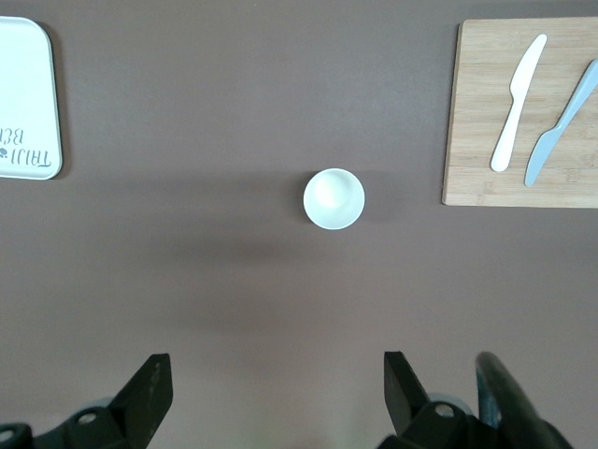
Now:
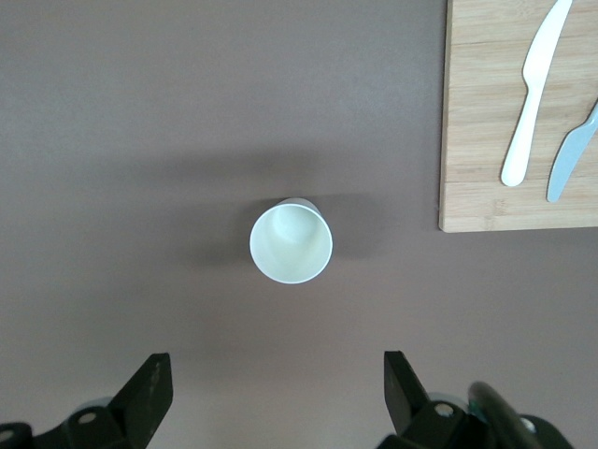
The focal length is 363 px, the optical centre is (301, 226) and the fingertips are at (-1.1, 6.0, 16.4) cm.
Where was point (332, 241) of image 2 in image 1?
[365, 197]
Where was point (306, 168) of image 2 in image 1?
[344, 149]
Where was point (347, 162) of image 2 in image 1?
[375, 146]
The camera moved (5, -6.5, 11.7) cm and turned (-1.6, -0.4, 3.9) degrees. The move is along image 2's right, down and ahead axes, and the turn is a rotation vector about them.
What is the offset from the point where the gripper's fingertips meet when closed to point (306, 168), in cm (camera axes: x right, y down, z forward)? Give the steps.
Match in image 1: (344, 149)
Lens distortion: small
Without the rotation = (344, 149) rotated by (1.6, 0.4, -3.9) degrees = (341, 135)
Shift in x = 341 - 306 = 35 px
Pixels from centre = 341 - 301 = 40 px
Depth = (focal length · move right - pixels from centre · move ahead) / shift = (363 · 5 - 40 · 11.7) / 35 = (1815 - 468) / 35 = 1347 / 35 = 38.5 cm
Right of the camera = (x - centre x) · depth / focal length = (306 - 301) · 38.5 / 363 = 0.5 cm
Down from the camera = (y - centre y) · depth / focal length = (168 - 226) · 38.5 / 363 = -6.2 cm
From the fingertips = (right, down, depth) - fingertips = (0.5, -6.2, 38.5) - (-1.1, 6.0, 16.4) = (1.6, -12.2, 22.1) cm
Is that point where the fingertips would close? no
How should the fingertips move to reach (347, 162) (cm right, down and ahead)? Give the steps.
Match in image 1: (375, 146)
Lens distortion: small
Without the rotation = (375, 146) rotated by (1.6, 0.4, -3.9) degrees = (372, 130)
Shift in y = 130 - 162 = -32 px
Pixels from centre = 130 - 226 = -96 px
Depth = (focal length · move down - pixels from centre · move ahead) / shift = (363 · (-6.5) - (-96) · 11.7) / (-32) = (-2359.5 - (-1123.2)) / (-32) = -1236.3 / (-32) = 38.6 cm
Right of the camera = (x - centre x) · depth / focal length = (347 - 301) · 38.6 / 363 = 4.9 cm
Down from the camera = (y - centre y) · depth / focal length = (162 - 226) · 38.6 / 363 = -6.8 cm
From the fingertips = (right, down, depth) - fingertips = (4.9, -6.8, 38.6) - (-1.1, 6.0, 16.4) = (6.0, -12.8, 22.2) cm
Is that point where the fingertips would close? no
